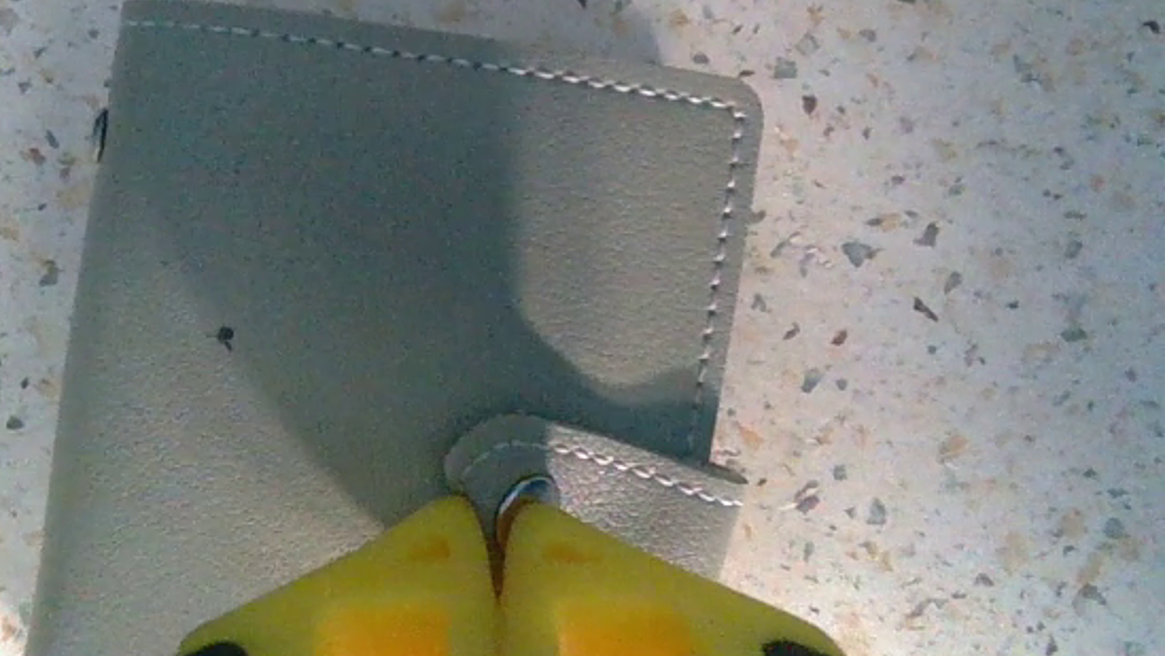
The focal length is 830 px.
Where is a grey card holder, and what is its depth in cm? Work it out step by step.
Position in the image: (374, 238)
Edge pixels: (66, 365), (707, 454)
Apparent size = √((707 - 66)² + (454 - 365)²) = 647 px
Actual size ≈ 7.8 cm
Depth = focal length × actual size / apparent size = 830 × 7.8 / 647 = 10.0 cm
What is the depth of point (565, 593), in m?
0.071
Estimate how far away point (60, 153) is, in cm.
11.2
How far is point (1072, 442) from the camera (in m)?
0.113
